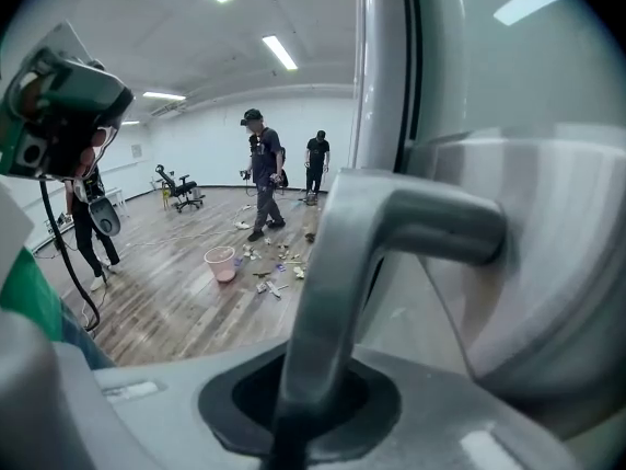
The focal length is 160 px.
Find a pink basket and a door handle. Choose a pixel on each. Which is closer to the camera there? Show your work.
Pink basket: pixel (221, 263), depth ≈ 130.0 cm
Door handle: pixel (392, 233), depth ≈ 4.5 cm
Comparison: 4.5 < 130.0
Closer: door handle
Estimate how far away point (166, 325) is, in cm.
96.0
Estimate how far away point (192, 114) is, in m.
3.281
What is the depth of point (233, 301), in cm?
121.3
